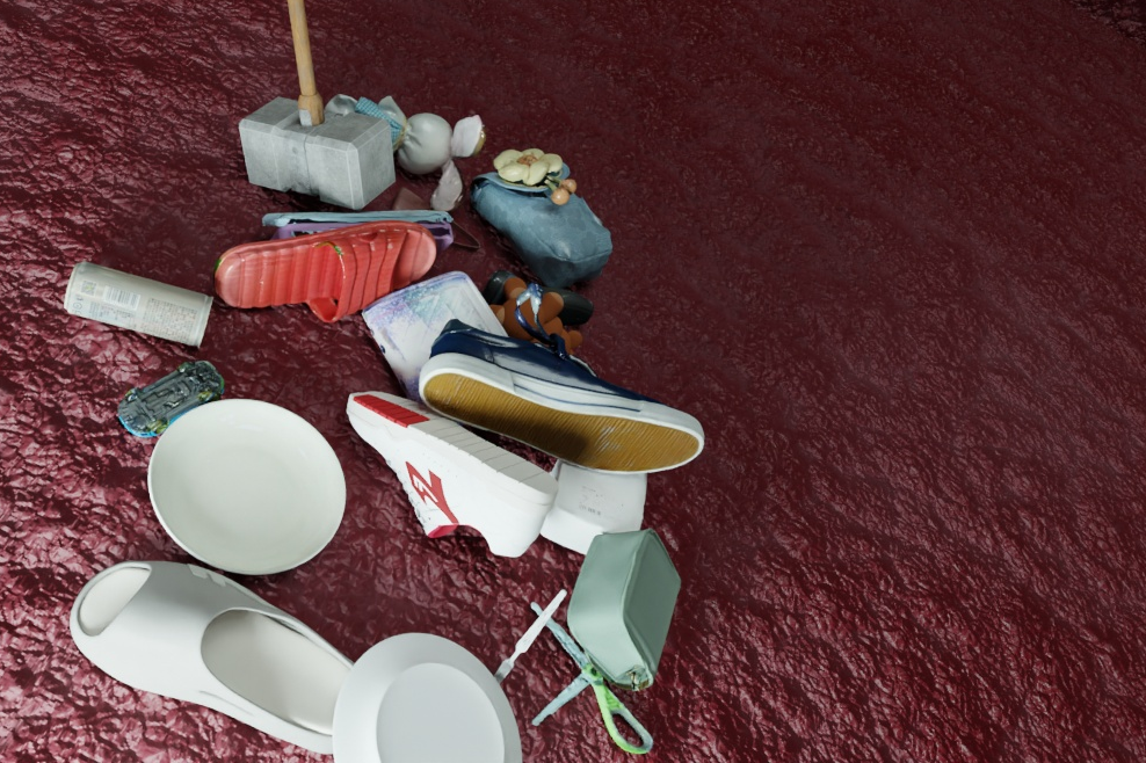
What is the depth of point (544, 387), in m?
1.022
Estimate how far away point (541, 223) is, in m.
1.255
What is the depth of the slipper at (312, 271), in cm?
113.8
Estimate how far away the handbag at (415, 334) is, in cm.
115.8
